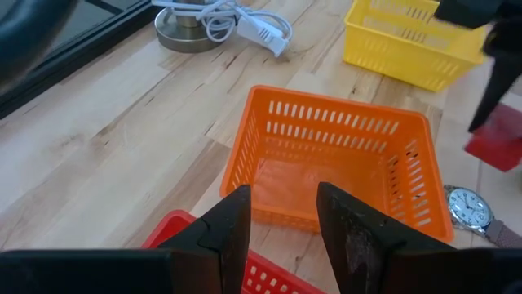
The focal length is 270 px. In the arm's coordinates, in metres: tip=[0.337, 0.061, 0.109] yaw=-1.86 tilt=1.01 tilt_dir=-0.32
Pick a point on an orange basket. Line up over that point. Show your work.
Orange basket: pixel (314, 139)
Where the gripper would land: (268, 268)
Gap right in the picture ≈ 0.043 m
Gap up in the picture ≈ 0.114 m
Picture right, in the arm's axes = (cos(yaw), sin(yaw)) = (cos(-1.86), sin(-1.86)) = (-0.285, -0.958)
Picture up, in the arm's axes = (-sin(yaw), cos(yaw)) = (0.958, -0.285)
Move = gap right × picture right + gap up × picture up = 0.043 × (-0.285, -0.958) + 0.114 × (0.958, -0.285) = (0.097, -0.074) m
Goal = tip + move = (0.337, 0.061) + (0.097, -0.074) = (0.434, -0.013) m
Length of the move = √(0.097² + (-0.074)²) = 0.122 m
Already lined up (within 0.02 m)? 0.122 ≥ 0.02, so no
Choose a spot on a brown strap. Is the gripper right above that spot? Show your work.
Brown strap: pixel (504, 238)
Where the gripper would land: (268, 268)
Gap right in the picture ≈ 0.202 m
Gap up in the picture ≈ 0.027 m
Picture right, in the arm's axes = (cos(yaw), sin(yaw)) = (cos(-1.86), sin(-1.86)) = (-0.285, -0.958)
Picture up, in the arm's axes = (-sin(yaw), cos(yaw)) = (0.958, -0.285)
Move = gap right × picture right + gap up × picture up = 0.202 × (-0.285, -0.958) + 0.027 × (0.958, -0.285) = (-0.032, -0.201) m
Goal = tip + move = (0.337, 0.061) + (-0.032, -0.201) = (0.305, -0.140) m
Length of the move = √((-0.032)² + (-0.201)²) = 0.204 m
Lined up (within 0.02 m)? 0.204 ≥ 0.02, so no
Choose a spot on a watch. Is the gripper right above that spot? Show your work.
Watch: pixel (474, 219)
Where the gripper would land: (268, 268)
Gap right in the picture ≈ 0.180 m
Gap up in the picture ≈ 0.041 m
Picture right, in the arm's axes = (cos(yaw), sin(yaw)) = (cos(-1.86), sin(-1.86)) = (-0.285, -0.958)
Picture up, in the arm's axes = (-sin(yaw), cos(yaw)) = (0.958, -0.285)
Move = gap right × picture right + gap up × picture up = 0.180 × (-0.285, -0.958) + 0.041 × (0.958, -0.285) = (-0.012, -0.184) m
Goal = tip + move = (0.337, 0.061) + (-0.012, -0.184) = (0.325, -0.123) m
Length of the move = √((-0.012)² + (-0.184)²) = 0.184 m
Lined up (within 0.02 m)? 0.184 ≥ 0.02, so no
